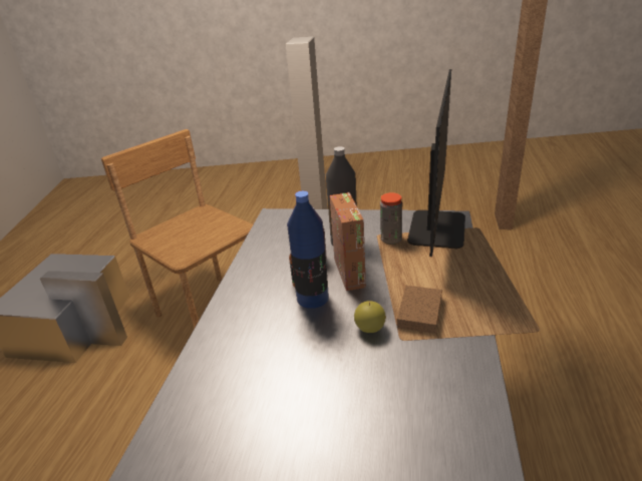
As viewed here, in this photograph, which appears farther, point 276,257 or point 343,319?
point 276,257

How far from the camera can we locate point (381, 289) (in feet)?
4.26

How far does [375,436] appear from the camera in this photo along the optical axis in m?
0.91

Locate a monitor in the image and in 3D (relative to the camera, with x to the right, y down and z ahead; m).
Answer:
[447,219], at (0.416, -0.067, 1.568)

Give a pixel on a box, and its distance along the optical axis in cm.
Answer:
(348, 241), 122.2 cm

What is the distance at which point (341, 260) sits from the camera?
1294 mm

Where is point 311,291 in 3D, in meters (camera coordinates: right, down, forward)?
(-0.024, 0.129, 1.222)

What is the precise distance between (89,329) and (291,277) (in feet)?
4.45

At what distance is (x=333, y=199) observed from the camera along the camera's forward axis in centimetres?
130.2

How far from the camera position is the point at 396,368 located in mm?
1054

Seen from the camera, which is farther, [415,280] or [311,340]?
[415,280]

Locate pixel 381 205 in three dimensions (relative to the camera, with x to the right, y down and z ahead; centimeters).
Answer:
(18.1, -10.3, 142.9)

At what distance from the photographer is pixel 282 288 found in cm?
133.7

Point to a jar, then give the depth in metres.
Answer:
(391, 218), 1.430 metres

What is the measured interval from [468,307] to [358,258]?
0.999 ft

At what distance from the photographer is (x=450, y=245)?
4.722ft

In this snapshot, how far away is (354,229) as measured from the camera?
1.21 metres

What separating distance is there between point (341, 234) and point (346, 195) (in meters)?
0.14

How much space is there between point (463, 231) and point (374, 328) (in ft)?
1.79

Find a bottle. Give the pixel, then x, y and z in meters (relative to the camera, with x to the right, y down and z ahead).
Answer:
[308,254], at (-0.030, 0.033, 1.164)

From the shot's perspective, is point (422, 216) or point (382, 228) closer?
point (382, 228)
